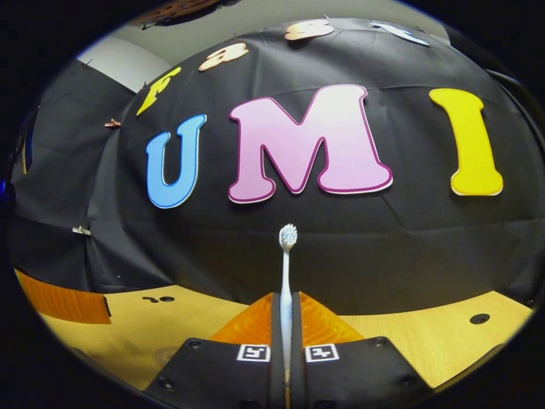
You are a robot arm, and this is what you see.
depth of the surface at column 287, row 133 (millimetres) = 400
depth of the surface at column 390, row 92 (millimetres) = 308
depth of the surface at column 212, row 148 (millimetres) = 481
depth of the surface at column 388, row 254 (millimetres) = 316
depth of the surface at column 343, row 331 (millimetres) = 76
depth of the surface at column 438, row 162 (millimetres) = 272
